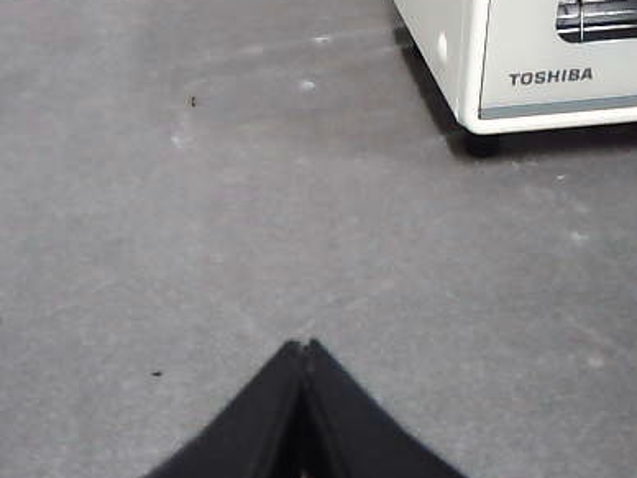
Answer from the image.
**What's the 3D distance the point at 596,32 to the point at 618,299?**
Around 128 mm

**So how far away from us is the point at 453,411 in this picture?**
Around 267 mm

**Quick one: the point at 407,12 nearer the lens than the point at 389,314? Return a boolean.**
False

